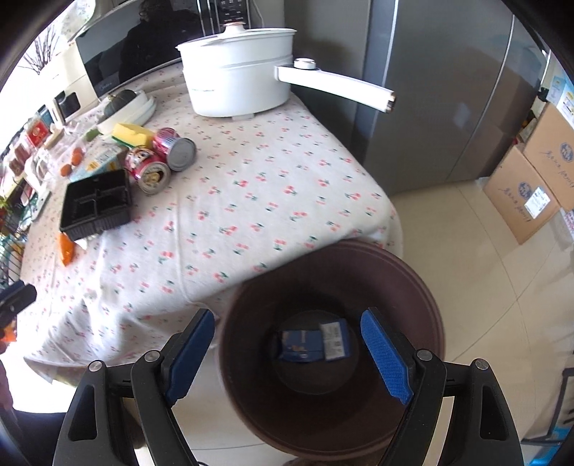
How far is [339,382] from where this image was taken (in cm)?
41.4

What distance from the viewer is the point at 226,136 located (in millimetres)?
334

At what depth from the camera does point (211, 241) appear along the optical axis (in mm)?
227

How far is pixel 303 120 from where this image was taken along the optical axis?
359mm

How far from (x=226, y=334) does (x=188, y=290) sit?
0.060 meters

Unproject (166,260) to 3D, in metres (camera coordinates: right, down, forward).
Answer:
(-0.132, 0.009, 0.215)

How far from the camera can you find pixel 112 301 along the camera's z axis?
0.188m

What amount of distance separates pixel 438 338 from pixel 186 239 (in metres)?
0.313

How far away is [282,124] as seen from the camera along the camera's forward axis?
350 mm

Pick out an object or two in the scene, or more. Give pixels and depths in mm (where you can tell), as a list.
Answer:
- grey fridge (448, 90)
- cans (161, 161): 248 mm
- brown bin (311, 412)
- tray (97, 204)

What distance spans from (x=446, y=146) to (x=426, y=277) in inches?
15.16

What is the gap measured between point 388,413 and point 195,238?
325mm

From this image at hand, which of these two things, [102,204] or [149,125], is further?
[149,125]

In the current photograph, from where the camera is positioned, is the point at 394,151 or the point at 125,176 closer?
the point at 125,176

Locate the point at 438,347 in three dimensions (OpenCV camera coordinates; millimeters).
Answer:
(176, 111, 197)

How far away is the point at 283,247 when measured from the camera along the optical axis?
221 millimetres

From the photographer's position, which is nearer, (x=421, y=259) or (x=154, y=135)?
(x=154, y=135)

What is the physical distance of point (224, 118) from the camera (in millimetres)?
372
